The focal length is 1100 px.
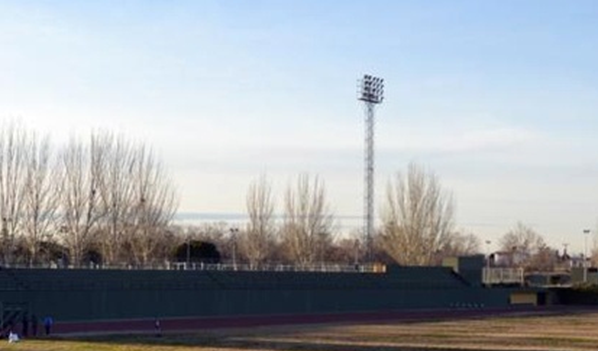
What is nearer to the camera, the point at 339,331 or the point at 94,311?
the point at 339,331

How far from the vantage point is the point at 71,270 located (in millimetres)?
71162

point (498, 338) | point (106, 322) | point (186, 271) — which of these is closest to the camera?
point (498, 338)

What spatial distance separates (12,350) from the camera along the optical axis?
140ft

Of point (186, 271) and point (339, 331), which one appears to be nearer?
point (339, 331)

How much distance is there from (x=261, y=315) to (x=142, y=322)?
510 inches

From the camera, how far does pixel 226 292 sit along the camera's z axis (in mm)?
77282

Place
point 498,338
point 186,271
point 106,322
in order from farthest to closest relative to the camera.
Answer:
point 186,271 → point 106,322 → point 498,338

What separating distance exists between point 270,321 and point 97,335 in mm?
18204

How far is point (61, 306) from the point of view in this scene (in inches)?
2625

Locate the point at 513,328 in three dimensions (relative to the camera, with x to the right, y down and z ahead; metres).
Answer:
(11.58, 8.28, 60.69)

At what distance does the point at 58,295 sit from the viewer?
6666 cm

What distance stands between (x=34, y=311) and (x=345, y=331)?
19521 millimetres

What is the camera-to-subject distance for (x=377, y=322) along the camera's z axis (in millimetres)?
68003

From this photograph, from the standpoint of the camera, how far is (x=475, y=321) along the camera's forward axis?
231 ft

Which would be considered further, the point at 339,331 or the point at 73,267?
the point at 73,267

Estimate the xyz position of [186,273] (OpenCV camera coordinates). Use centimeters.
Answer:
(-812, 703, 7909)

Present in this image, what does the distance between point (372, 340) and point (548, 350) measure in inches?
352

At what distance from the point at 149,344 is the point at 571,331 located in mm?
23920

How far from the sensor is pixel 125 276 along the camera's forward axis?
7343 cm

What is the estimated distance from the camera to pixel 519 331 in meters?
57.6

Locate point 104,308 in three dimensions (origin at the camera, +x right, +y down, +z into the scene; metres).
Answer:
(-12.23, 8.36, 69.07)

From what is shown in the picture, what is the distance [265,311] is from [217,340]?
31856 mm
